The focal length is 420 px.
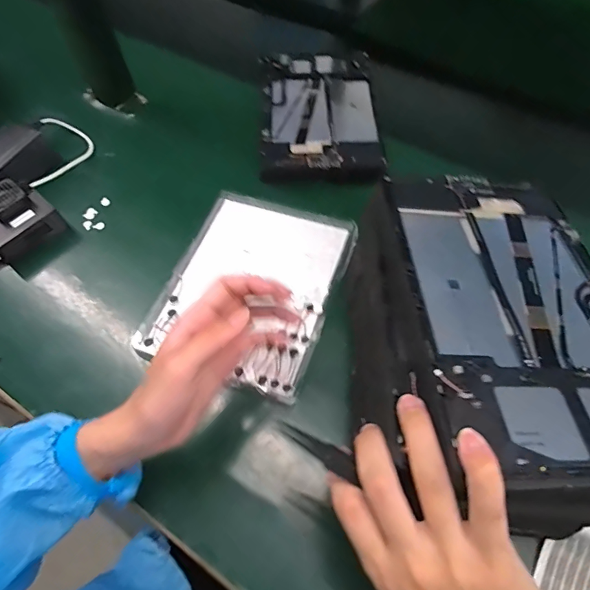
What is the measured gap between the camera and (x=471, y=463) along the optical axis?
0.661 feet

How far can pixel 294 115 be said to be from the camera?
1.796 ft

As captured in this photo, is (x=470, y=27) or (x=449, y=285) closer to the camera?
(x=449, y=285)

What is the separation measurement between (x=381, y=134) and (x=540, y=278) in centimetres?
31.0

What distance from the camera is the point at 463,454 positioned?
20.7 cm

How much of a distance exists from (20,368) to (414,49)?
74.4cm

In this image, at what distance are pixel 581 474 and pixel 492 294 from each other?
0.115 metres

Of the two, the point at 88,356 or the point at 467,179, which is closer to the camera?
the point at 467,179

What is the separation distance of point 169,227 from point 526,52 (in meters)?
0.606

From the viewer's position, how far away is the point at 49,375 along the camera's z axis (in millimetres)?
401

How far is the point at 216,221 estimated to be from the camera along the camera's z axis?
48.0 cm

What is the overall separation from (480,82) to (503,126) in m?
0.100

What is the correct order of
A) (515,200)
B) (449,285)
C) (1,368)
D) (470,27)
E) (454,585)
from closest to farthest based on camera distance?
(454,585)
(449,285)
(515,200)
(1,368)
(470,27)

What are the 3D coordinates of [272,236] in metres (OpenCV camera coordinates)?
(-0.025, -0.065, 0.472)

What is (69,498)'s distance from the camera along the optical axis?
299 millimetres

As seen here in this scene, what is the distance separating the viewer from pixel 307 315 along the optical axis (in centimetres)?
42.1

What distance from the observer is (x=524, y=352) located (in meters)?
0.255

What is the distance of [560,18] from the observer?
624 mm

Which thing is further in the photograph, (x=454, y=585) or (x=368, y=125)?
(x=368, y=125)

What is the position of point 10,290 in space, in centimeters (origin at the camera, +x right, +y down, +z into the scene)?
(-30.8, -0.5, 45.7)

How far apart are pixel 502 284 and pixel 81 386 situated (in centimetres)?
37.7

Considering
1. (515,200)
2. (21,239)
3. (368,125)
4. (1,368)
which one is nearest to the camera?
(515,200)

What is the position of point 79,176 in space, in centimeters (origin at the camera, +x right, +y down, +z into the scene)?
(-26.7, -14.7, 52.2)
